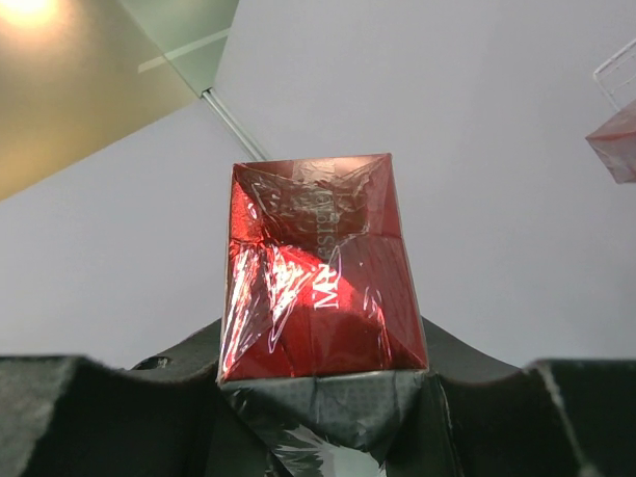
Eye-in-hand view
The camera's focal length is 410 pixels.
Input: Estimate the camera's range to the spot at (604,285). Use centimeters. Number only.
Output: 61.2
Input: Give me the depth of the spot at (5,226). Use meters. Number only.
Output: 0.774
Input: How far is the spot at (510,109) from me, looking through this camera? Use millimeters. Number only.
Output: 556
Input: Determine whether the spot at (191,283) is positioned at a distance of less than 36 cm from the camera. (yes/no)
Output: no
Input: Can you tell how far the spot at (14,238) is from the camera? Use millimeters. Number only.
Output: 771
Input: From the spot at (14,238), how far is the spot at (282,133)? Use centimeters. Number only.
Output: 57.0
